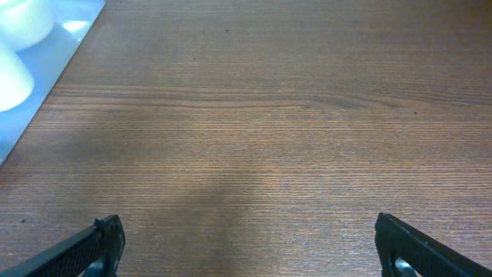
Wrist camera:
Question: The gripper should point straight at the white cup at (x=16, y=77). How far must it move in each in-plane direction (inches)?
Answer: 8.4 inches left and 1.0 inches up.

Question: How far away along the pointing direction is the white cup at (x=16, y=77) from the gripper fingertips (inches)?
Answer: Around 6.3 inches forward.

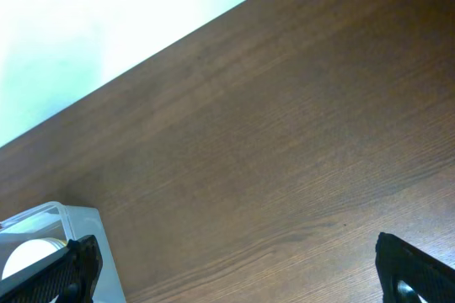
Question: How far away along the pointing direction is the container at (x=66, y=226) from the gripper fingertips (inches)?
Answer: Around 9.4 inches forward.

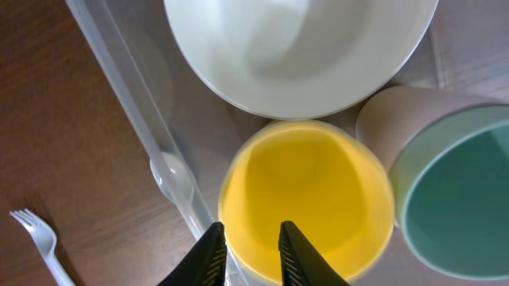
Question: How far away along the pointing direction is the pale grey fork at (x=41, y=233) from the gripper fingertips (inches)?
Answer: Around 4.9 inches forward.

